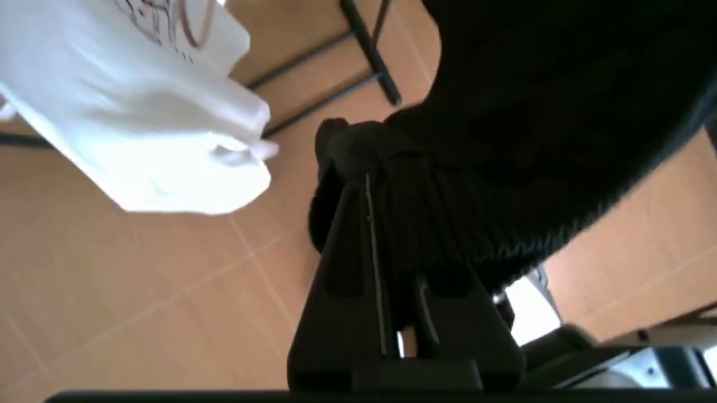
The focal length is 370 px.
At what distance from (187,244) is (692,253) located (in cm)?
181.3

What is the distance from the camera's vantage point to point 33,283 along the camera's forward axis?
1.213 m

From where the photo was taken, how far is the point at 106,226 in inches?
47.97

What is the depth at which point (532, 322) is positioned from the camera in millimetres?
1065

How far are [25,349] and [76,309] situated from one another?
0.210 meters

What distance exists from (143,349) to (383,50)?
4.216 feet

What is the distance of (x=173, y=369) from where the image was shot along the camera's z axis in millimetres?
1230

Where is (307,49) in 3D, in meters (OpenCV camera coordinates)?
(-0.152, -0.500, 1.214)

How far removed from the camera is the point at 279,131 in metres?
1.223

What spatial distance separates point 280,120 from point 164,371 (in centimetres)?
93.1

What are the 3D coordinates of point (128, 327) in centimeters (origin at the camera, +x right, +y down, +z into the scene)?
(-75.3, 42.4, 122.2)

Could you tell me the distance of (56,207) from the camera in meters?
1.213

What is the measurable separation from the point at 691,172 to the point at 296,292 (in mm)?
1489

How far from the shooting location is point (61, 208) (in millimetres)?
1213

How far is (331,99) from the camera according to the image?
122.8 cm

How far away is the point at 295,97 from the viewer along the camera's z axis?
1.223 metres

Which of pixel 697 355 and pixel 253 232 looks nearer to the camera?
pixel 697 355

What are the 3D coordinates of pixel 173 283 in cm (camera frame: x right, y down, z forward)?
(-60.4, 27.8, 122.7)

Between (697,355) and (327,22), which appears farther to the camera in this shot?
(327,22)

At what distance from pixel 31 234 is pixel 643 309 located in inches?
85.32

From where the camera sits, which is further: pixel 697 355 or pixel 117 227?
pixel 117 227
